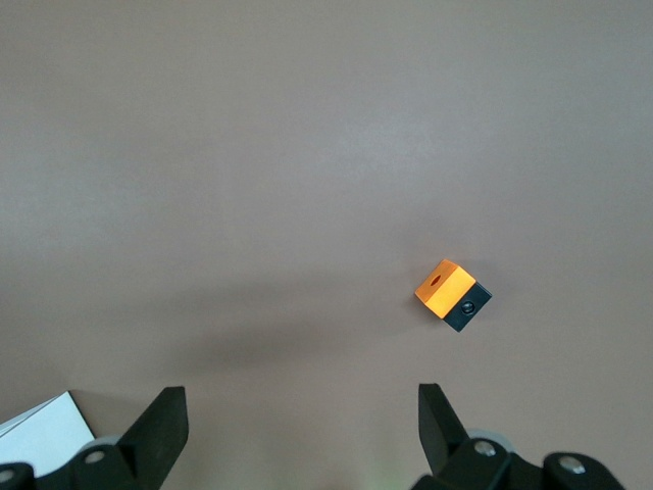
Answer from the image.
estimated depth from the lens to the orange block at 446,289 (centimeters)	54.3
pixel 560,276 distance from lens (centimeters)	61.3
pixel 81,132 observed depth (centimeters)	60.1
